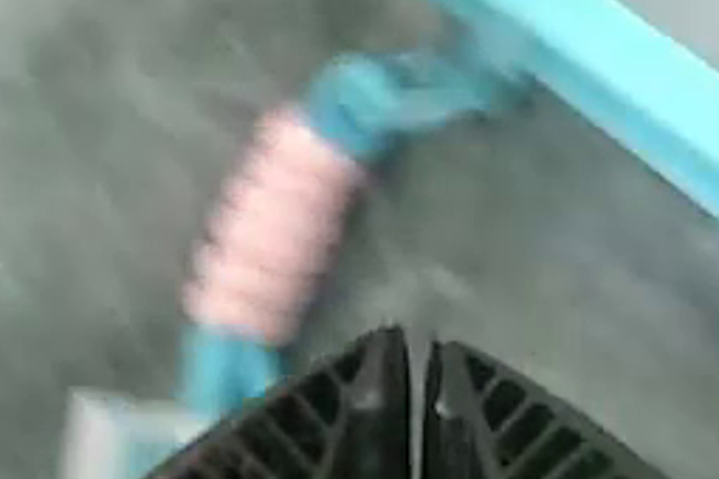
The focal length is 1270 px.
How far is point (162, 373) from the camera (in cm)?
19.6
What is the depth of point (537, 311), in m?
0.195
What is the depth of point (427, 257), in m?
0.196
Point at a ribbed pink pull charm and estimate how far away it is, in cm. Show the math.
Location: (274, 229)
Edge pixels: (229, 330), (317, 135)
Size in pixels = sqrt((317 - 229)**2 + (330 - 135)**2) = 214 px
Actual size ~ 3.3 cm
Depth = focal length * actual size / size in pixels = 1270 * 3.3 / 214 = 19.6 cm
